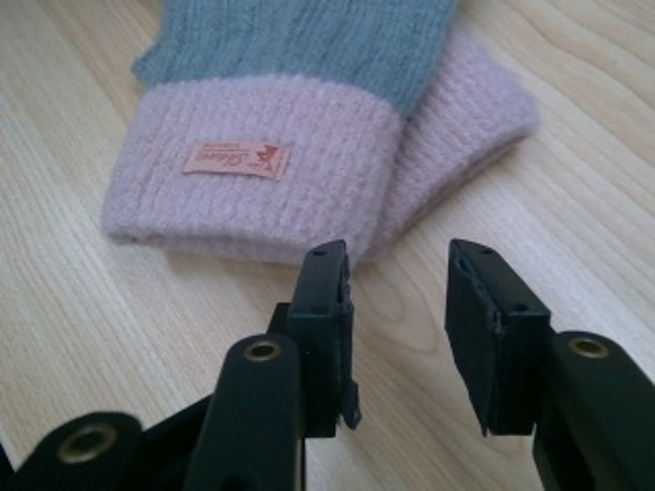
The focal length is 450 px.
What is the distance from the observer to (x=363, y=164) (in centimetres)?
12.1

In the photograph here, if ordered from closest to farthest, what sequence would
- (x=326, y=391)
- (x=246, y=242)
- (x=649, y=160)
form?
(x=326, y=391)
(x=246, y=242)
(x=649, y=160)

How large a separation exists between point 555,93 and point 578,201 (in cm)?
4.3

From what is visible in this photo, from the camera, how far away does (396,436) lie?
125 mm

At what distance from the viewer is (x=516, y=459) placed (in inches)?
4.71

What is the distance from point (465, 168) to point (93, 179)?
0.127 metres

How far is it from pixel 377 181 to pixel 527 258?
0.184ft

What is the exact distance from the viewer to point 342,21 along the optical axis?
0.156 m

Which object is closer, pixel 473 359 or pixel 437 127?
pixel 473 359

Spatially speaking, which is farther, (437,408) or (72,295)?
(72,295)

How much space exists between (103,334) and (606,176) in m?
0.171

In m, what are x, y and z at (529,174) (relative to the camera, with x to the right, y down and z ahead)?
(0.068, -0.024, 0.146)

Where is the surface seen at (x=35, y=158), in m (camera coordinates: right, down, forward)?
(-0.104, -0.031, 0.166)

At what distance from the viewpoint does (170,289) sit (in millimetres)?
146

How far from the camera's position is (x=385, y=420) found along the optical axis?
0.127 metres

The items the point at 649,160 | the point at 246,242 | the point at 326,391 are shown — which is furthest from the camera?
the point at 649,160

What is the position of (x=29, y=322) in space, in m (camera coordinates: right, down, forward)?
(-0.094, 0.024, 0.147)

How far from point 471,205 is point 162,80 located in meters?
0.113

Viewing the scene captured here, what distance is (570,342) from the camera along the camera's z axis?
6.6cm

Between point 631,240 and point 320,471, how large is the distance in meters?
0.119

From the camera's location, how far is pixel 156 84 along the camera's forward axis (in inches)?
5.81

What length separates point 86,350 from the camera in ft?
0.467
